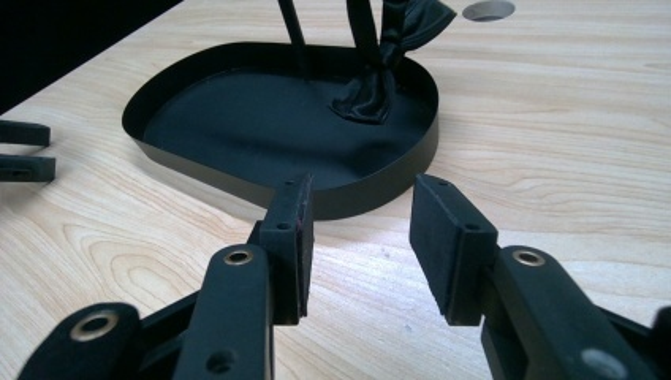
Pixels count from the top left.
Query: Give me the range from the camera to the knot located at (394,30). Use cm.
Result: 20.2 cm
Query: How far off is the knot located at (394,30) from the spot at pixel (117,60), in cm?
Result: 47.3 cm
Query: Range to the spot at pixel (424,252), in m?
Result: 0.093 m
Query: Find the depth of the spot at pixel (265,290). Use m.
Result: 0.061 m
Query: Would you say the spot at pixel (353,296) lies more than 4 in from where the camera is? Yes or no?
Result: yes
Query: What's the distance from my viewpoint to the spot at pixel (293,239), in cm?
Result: 7.4 cm
